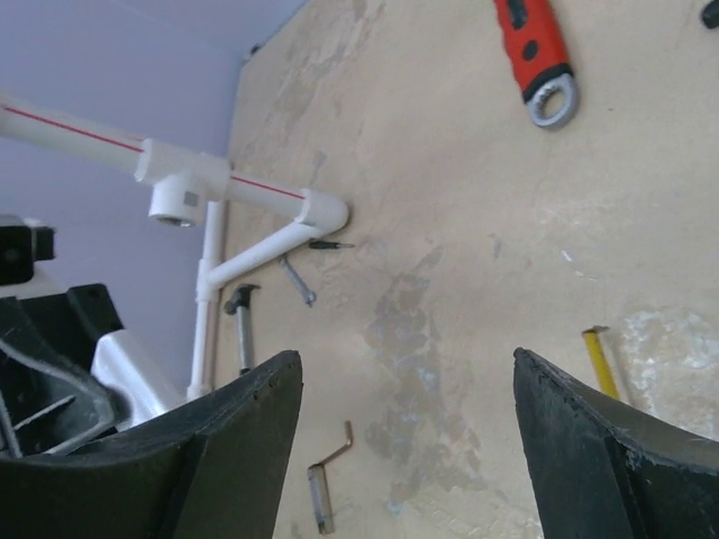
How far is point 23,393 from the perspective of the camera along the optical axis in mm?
298

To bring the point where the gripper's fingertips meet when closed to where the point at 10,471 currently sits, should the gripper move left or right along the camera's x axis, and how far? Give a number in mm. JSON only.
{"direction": "left", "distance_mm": 45}

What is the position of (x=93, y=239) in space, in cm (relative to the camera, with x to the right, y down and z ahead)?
(-40.1, -4.5, 78.4)

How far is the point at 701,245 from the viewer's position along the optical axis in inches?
8.23

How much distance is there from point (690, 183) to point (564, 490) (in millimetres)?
191

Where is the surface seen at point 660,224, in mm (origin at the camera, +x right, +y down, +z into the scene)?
(149, -23, 227)

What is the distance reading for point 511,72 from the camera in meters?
0.329

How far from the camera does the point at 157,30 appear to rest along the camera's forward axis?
0.845m

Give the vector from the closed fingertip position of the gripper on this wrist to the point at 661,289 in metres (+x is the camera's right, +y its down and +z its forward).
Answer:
(0.132, -0.019, 0.074)

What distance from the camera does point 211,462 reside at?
84 mm

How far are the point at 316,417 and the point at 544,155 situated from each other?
0.320 m

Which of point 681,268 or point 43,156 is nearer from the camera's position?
point 681,268

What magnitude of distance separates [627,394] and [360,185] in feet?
1.034

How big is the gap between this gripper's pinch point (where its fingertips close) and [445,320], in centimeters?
20.4

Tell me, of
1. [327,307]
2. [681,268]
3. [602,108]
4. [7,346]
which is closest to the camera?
[681,268]

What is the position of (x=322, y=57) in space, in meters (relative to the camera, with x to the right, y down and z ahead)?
(-0.042, -0.255, 0.597)

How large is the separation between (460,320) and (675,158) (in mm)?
165

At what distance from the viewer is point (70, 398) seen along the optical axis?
277 mm

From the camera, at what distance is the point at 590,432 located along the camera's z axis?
0.080 metres

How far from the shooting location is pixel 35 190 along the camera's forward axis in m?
0.748

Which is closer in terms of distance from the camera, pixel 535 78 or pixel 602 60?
pixel 602 60

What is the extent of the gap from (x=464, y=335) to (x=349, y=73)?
33.8 centimetres

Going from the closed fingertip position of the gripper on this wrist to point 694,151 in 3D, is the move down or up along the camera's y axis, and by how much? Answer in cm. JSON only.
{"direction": "up", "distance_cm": 8.5}

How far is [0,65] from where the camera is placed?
28.93 inches

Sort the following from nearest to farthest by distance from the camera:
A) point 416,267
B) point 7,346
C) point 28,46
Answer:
point 7,346
point 416,267
point 28,46

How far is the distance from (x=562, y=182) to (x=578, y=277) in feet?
0.196

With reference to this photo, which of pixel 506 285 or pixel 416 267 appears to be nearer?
pixel 506 285
